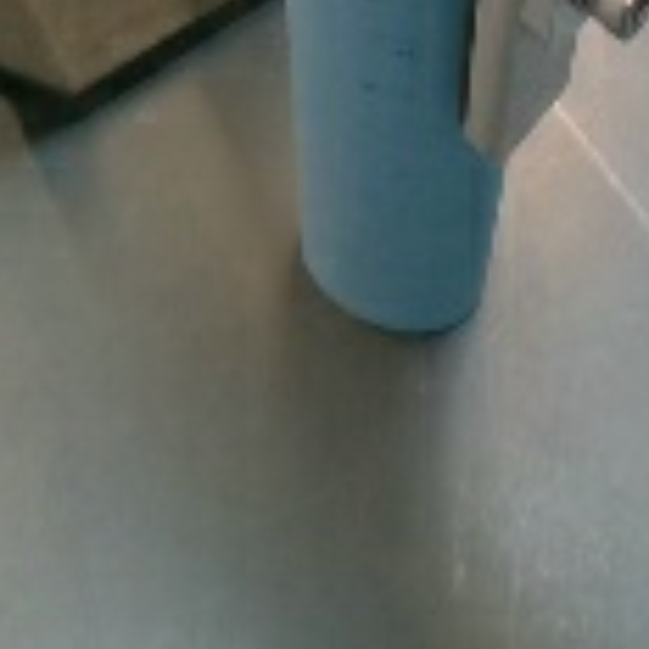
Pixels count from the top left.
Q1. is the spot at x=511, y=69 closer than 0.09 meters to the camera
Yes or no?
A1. no

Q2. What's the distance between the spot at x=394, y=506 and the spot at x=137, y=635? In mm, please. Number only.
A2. 52

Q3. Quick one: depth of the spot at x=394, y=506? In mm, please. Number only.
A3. 179

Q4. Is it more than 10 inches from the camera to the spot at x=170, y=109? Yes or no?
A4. no

